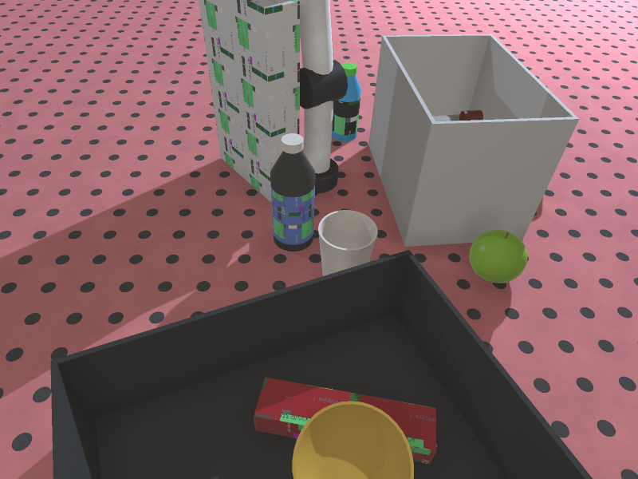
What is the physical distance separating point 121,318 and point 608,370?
638 millimetres

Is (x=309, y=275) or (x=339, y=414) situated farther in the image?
(x=309, y=275)

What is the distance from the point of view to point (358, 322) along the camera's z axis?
0.61 m

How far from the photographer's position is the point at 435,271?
700 millimetres

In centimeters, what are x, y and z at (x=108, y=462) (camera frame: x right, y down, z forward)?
(-22.2, 23.5, 48.4)

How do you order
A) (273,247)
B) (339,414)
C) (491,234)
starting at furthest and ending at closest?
(273,247), (491,234), (339,414)

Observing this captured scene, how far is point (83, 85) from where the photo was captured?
1103 millimetres

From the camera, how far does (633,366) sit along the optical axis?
1.938 ft

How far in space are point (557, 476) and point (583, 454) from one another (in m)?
0.13

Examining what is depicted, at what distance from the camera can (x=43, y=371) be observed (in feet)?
1.84

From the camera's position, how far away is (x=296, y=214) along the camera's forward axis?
0.67m

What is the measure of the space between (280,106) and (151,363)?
40.1 cm

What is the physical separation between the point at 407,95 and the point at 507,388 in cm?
42.8

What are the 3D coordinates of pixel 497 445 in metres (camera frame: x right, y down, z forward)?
(0.187, 0.216, 0.482)

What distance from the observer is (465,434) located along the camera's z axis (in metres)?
0.52

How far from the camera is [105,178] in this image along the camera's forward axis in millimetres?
841

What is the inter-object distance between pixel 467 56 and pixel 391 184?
0.28 m

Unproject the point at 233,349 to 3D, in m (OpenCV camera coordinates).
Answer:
(-0.100, 0.128, 0.537)

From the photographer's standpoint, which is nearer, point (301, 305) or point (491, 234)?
point (301, 305)

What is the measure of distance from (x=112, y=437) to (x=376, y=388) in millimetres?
301

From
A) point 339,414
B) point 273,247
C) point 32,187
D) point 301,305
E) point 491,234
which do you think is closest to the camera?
point 339,414

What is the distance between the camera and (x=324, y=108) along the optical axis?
0.73 metres

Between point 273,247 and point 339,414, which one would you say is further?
point 273,247
